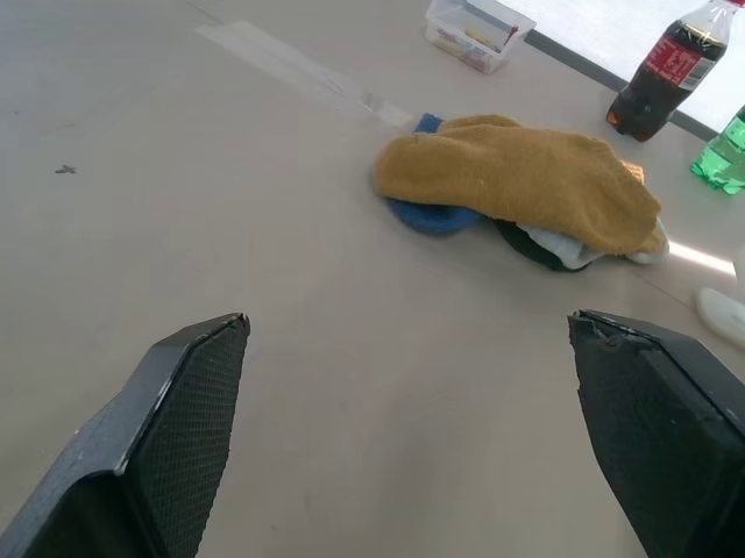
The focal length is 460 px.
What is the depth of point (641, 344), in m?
0.075
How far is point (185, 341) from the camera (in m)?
0.078
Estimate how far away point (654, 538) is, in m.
0.067
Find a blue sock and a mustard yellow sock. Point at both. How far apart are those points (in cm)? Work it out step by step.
Blue sock: at (428, 214), depth ≈ 28.5 cm
Mustard yellow sock: at (525, 176), depth ≈ 27.9 cm
Difference in the image plane ≈ 6.3 cm
Depth difference = 28.5 − 27.9 = 0.6 cm
Total distance = √(difference in the image plane² + depth difference²) = √(6.3² + 0.6²) = 6.3 cm
